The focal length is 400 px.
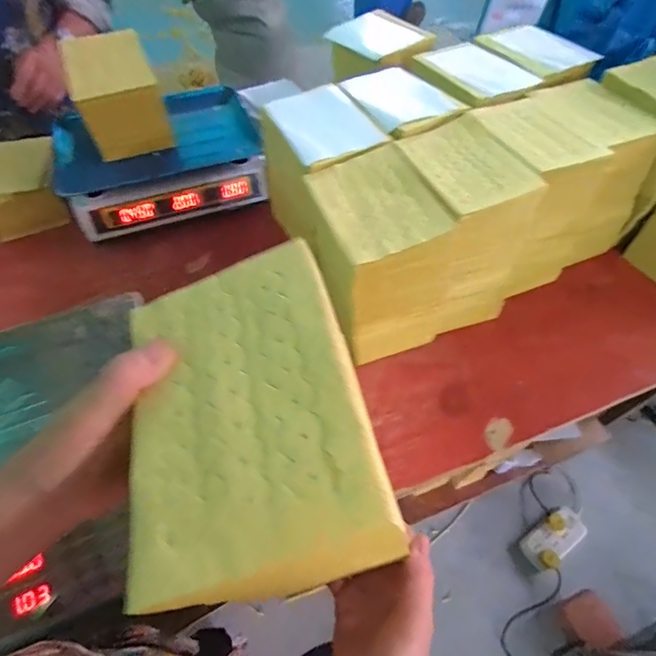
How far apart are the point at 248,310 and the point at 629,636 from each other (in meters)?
1.286

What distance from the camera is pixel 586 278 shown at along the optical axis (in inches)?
25.36

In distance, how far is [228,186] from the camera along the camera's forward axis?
690 mm

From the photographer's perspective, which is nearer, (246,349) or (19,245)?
(246,349)

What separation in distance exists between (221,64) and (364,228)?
7.868 feet

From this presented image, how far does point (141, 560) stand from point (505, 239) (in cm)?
49.3

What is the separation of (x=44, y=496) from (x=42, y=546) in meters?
0.056

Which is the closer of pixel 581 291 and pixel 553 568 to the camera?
pixel 581 291

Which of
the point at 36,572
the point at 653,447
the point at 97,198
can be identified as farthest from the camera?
the point at 653,447

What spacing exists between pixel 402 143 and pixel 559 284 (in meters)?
0.344

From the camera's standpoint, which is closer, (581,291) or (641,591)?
(581,291)

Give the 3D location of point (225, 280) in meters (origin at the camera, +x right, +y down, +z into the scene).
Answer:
(-0.063, -0.029, 0.247)

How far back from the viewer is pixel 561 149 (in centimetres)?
49.7

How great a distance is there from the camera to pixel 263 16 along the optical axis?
7.005 feet

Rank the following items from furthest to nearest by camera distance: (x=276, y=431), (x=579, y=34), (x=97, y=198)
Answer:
(x=579, y=34)
(x=97, y=198)
(x=276, y=431)

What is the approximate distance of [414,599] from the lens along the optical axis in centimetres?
29.1

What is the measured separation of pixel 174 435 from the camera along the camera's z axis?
20.6 cm

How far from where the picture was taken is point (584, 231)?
1.936ft

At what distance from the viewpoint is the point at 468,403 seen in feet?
1.727

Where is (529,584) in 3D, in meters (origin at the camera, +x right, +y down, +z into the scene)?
(0.569, 0.723, 1.132)

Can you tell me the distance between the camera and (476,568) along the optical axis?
3.803 feet

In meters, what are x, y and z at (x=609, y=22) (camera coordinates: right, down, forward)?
(0.682, -0.741, 0.972)

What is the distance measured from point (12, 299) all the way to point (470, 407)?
0.706m
